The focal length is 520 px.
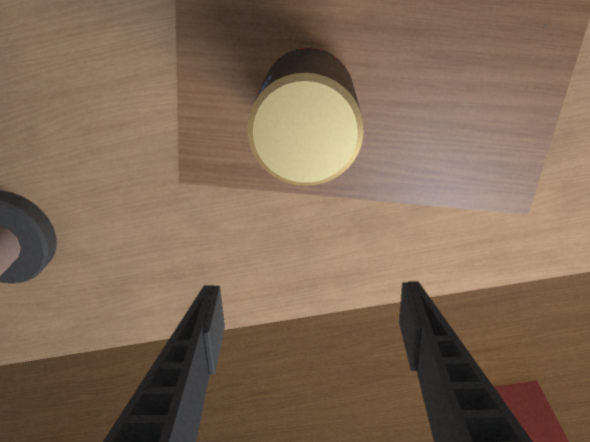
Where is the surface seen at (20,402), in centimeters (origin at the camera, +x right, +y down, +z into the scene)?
(-82.4, 54.5, 157.2)

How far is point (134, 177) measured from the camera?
46.5 cm

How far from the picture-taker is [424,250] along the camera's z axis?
48.6 cm

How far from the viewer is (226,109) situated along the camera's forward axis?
0.433 meters

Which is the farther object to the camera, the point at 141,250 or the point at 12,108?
the point at 141,250

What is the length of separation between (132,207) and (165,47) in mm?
149

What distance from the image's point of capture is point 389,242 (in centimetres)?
48.4

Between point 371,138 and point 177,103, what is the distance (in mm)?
166

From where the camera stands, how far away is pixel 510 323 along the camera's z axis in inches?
53.86

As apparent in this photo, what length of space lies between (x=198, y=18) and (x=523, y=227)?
0.334 m

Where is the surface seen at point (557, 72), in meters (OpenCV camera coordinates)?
(0.208, -0.118, 0.408)

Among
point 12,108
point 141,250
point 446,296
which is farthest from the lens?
point 446,296

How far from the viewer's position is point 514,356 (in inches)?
55.80

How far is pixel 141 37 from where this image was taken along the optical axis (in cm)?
41.0

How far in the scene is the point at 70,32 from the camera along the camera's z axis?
411mm

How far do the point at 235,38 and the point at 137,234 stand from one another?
0.669ft
